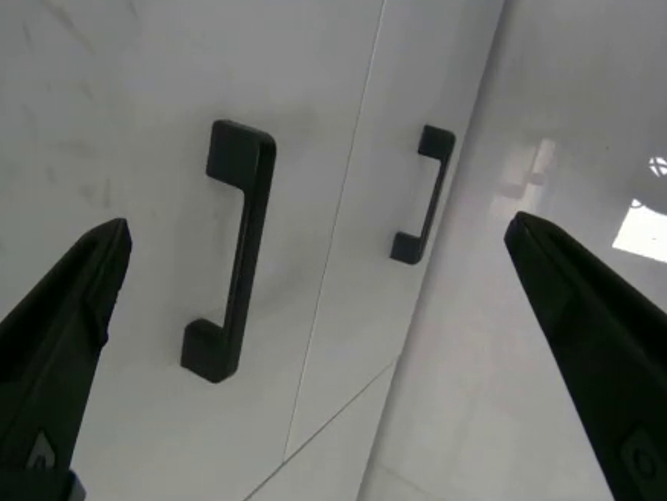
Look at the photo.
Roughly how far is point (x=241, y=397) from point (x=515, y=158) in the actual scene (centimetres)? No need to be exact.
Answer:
38 cm
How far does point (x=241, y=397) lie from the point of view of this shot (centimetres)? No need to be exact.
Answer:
25 cm
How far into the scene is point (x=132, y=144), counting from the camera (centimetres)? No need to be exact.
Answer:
14 cm
